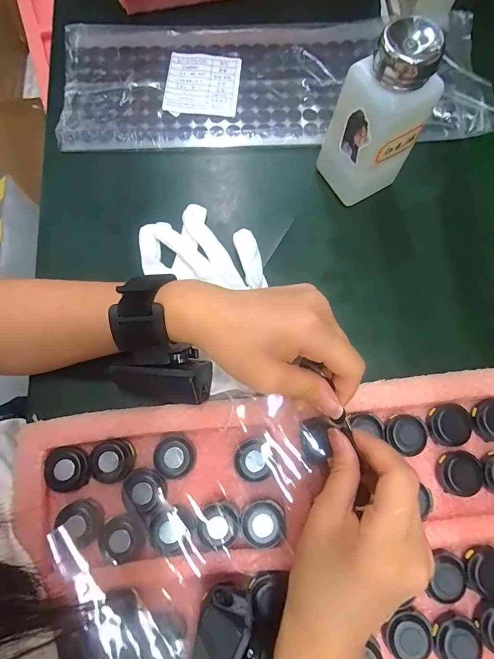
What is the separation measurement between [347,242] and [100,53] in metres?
0.31

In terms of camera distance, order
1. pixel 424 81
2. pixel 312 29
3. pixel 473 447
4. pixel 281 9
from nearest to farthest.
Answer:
pixel 424 81
pixel 473 447
pixel 312 29
pixel 281 9

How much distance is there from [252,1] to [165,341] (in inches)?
15.87

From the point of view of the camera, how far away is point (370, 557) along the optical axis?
0.17 m

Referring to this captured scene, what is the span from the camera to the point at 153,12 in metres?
0.39

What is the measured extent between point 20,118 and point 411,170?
2.338ft

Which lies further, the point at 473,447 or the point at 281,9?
the point at 281,9

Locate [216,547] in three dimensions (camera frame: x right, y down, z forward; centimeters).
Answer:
(-2.0, 14.5, 25.1)

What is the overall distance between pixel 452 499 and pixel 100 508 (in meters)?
0.25

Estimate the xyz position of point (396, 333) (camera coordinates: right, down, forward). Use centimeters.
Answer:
(12.4, 0.3, 31.4)

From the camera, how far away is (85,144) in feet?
1.15

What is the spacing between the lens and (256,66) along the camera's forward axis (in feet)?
1.23

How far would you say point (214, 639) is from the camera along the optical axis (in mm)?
209

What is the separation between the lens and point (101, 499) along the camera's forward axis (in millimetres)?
270

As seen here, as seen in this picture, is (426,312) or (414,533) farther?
(426,312)

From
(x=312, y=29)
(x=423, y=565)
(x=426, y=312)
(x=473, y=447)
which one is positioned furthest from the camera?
(x=312, y=29)

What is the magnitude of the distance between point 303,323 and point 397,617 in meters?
0.21

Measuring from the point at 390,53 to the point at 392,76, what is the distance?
0.01 meters

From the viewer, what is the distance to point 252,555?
0.820ft

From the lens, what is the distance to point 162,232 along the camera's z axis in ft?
1.05

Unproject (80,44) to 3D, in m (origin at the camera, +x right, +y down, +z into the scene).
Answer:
(-0.164, -0.281, 0.372)

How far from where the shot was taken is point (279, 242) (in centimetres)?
33.3

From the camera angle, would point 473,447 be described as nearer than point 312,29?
Yes
